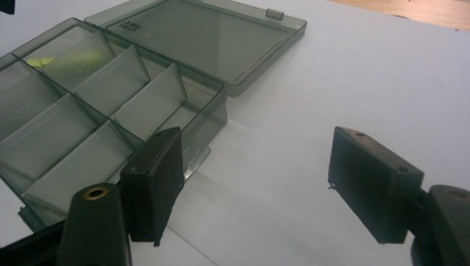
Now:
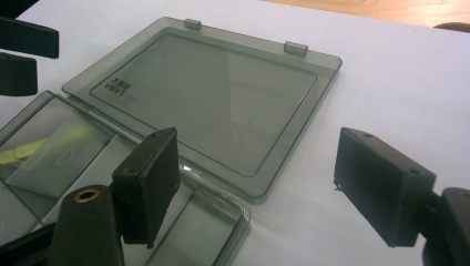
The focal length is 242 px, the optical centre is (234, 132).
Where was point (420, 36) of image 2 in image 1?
[367, 14]
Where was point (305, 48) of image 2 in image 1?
[281, 13]
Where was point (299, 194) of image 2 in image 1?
[265, 103]
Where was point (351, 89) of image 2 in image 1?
[313, 43]
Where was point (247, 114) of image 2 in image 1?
[232, 54]
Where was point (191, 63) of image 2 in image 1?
[191, 19]
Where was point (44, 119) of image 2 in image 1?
[67, 41]
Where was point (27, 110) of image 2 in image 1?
[55, 29]
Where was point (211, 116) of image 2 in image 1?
[203, 54]
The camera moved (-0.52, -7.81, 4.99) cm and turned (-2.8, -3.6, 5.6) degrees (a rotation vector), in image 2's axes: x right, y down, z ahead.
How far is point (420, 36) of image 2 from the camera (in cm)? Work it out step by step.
Same point in image 1: (367, 14)
Lens distortion: small
Without the rotation = (367, 14) rotated by (2.8, 3.6, -5.6) degrees = (378, -20)
Shift in y = -20 − 36 = -56 px
Pixels from centre = -20 − 132 = -152 px
Depth = (focal length × move down − pixels from centre × move ahead) / shift = (242 × (-7.81) − (-152) × 4.99) / (-56) = (-1890.02 − (-758.48)) / (-56) = -1131.54 / (-56) = 20.2 cm
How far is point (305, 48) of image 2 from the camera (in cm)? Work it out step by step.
Same point in image 1: (281, 13)
Lens distortion: small
Without the rotation = (281, 13) rotated by (2.8, 3.6, -5.6) degrees = (285, -9)
Shift in y = -9 − 48 = -57 px
Pixels from centre = -9 − 132 = -141 px
Depth = (focal length × move down − pixels from centre × move ahead) / shift = (242 × (-7.81) − (-141) × 4.99) / (-57) = (-1890.02 − (-703.59)) / (-57) = -1186.43 / (-57) = 20.8 cm
